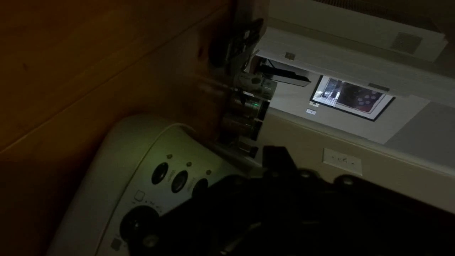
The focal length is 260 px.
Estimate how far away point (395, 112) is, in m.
2.51
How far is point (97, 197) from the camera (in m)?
0.18
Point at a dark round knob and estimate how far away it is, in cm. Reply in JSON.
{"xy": [160, 171], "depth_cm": 18.6}
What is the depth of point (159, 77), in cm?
25.9
